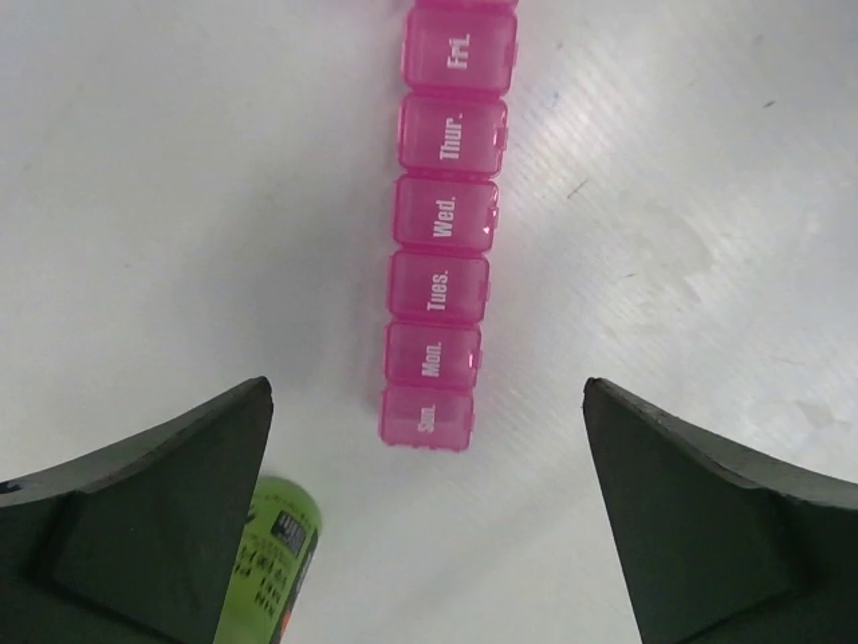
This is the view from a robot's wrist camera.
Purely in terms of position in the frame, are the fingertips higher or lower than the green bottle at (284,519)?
The fingertips are higher in the frame.
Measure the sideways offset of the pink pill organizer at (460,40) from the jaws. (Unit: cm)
1.1cm to the right, more or less.
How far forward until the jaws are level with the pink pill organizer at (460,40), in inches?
4.4in.
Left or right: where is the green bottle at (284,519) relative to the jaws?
For the green bottle at (284,519), it's left.
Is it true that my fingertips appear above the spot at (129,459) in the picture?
Yes.
